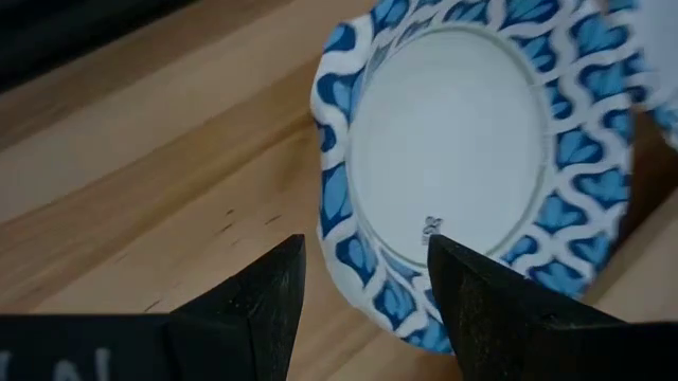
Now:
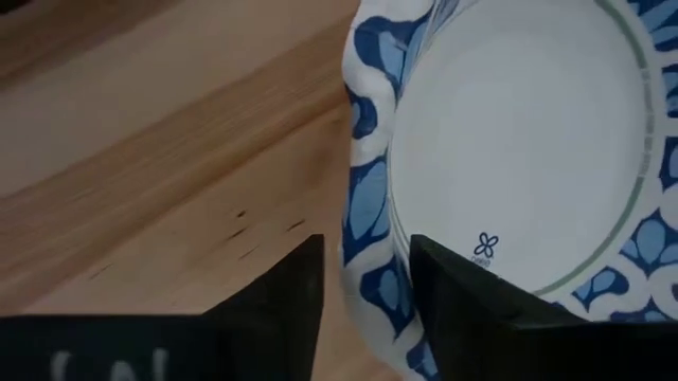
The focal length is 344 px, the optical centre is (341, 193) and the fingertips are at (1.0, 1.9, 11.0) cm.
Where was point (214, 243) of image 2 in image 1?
[209, 235]
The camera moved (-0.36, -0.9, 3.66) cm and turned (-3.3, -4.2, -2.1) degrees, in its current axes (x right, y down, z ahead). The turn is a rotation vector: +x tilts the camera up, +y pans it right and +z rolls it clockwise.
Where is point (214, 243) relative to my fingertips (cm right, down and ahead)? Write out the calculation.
In image 1: (209, 235)
Lens distortion: small
Corrected for the turn = (209, 235) rotated by (3.3, 4.2, 2.1) degrees = (237, 210)
Disparity in y = 210 - 243 = -33 px
Pixels from centre = 210 - 193 = 17 px
Depth = (focal length × move down - pixels from centre × move ahead) / disparity = (344 × (-0.9) - 17 × 3.66) / (-33) = (-309.6 - 62.22) / (-33) = -371.82 / (-33) = 11.3 cm
Right of the camera = (x - centre x) × depth / focal length = (214 - 341) × 11.3 / 344 = -4.2 cm
Down from the camera = (y - centre y) × depth / focal length = (243 - 193) × 11.3 / 344 = 1.6 cm
Offset = (right, down, depth) - fingertips = (-4.2, 1.6, 11.3) - (1.0, 1.9, 11.0) = (-5.2, -0.3, 0.3) cm
Would the fingertips close on that exact spot? no
